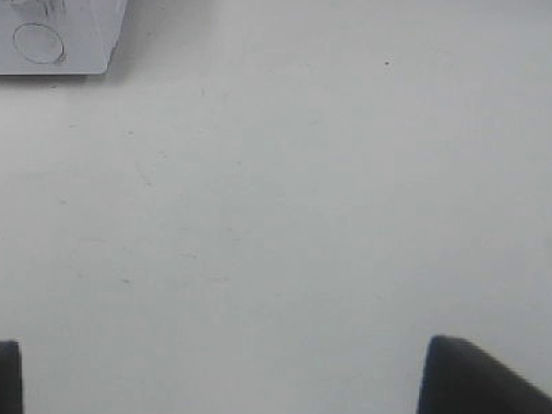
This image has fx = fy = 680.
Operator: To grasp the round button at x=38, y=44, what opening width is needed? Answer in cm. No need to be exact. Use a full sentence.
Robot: To fit around the round button at x=38, y=44, the fingers should spread 4 cm.
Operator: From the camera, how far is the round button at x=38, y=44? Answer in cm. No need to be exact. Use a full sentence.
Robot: The camera sees the round button at x=38, y=44 at a depth of 50 cm.
